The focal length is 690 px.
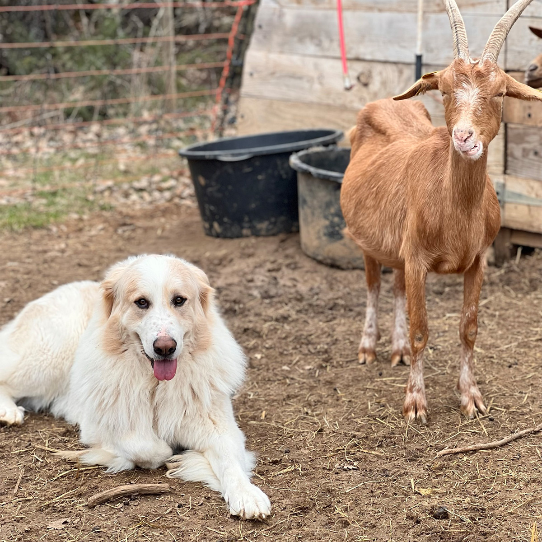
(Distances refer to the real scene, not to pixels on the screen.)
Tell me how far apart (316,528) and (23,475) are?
4.76 ft

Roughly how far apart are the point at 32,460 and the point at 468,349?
7.52 ft

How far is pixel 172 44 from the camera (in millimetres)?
10180

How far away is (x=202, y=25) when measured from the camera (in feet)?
41.5

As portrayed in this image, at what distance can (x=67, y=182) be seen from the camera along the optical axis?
8477 millimetres

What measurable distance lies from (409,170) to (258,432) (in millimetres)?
1588

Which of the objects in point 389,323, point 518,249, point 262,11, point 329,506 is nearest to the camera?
point 329,506

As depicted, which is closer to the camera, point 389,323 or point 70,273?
point 389,323

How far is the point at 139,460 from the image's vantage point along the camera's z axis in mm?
3217

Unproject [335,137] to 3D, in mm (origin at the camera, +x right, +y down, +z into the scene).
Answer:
(597, -1230, 6379)

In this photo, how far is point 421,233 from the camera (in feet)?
11.2

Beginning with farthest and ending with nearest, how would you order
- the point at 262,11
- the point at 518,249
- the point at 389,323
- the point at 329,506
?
the point at 262,11 > the point at 518,249 > the point at 389,323 > the point at 329,506

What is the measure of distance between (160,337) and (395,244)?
1.46 m

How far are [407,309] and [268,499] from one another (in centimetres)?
138

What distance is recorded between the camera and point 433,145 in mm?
3533

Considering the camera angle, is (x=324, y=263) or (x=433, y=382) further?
(x=324, y=263)

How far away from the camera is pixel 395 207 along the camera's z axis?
12.3ft

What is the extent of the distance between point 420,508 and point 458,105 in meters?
1.70

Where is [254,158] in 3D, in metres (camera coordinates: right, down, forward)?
(-0.15, -1.01, 6.23)

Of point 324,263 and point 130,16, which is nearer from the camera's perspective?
point 324,263

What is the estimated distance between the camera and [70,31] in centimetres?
1257

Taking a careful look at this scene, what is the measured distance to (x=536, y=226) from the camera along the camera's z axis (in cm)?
559

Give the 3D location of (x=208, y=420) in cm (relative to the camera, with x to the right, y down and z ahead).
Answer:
(-30, 71, 330)
